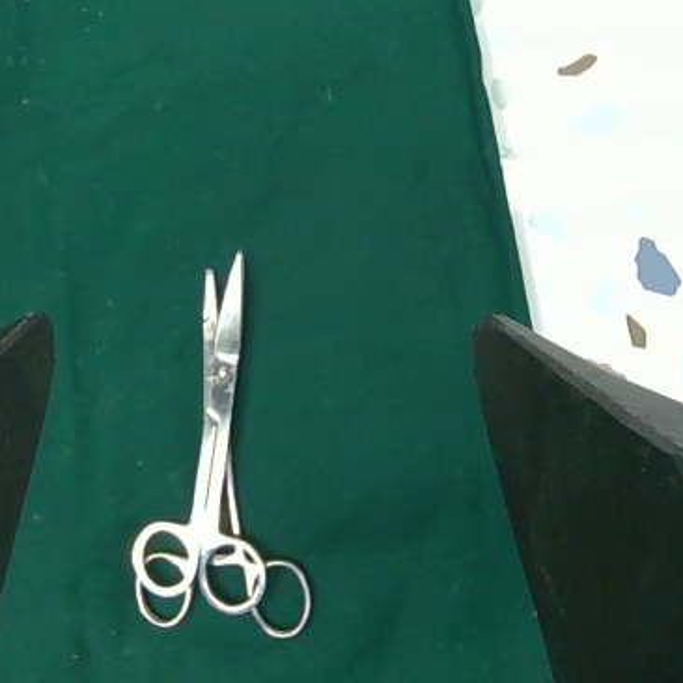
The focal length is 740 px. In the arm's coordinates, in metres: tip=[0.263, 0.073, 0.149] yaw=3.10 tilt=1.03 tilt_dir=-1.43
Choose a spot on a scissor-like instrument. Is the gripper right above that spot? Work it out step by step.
Scissor-like instrument: at (209, 542)
Going straight down, the gripper lands at: (366, 339)
Error right in the picture ≈ -0.062 m
Error up in the picture ≈ -0.079 m
Picture right, in the arm's axes = (cos(yaw), sin(yaw)) = (cos(3.10), sin(3.10)) = (-0.999, 0.042)
Picture up, in the arm's axes = (-sin(yaw), cos(yaw)) = (-0.042, -0.999)
Move = error right × picture right + error up × picture up = -0.062 × (-0.999, 0.042) + (-0.079) × (-0.042, -0.999) = (0.065, 0.076) m
New position = tip + move = (0.263, 0.073) + (0.065, 0.076) = (0.328, 0.149) m
Length of the move = √(0.065² + 0.076²) = 0.100 m
Lined up (within 0.02 m)? 0.100 ≥ 0.02, so no
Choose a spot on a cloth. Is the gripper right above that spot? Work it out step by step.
Cloth: at (161, 38)
Going straight down, the gripper lands at: (366, 339)
Error right in the picture ≈ -0.083 m
Error up in the picture ≈ 0.125 m
Picture right, in the arm's axes = (cos(yaw), sin(yaw)) = (cos(3.10), sin(3.10)) = (-0.999, 0.042)
Picture up, in the arm's axes = (-sin(yaw), cos(yaw)) = (-0.042, -0.999)
Move = error right × picture right + error up × picture up = -0.083 × (-0.999, 0.042) + 0.125 × (-0.042, -0.999) = (0.078, -0.128) m
New position = tip + move = (0.263, 0.073) + (0.078, -0.128) = (0.341, -0.055) m
Length of the move = √(0.078² + (-0.128)²) = 0.150 m
Lined up (within 0.02 m)? 0.150 ≥ 0.02, so no
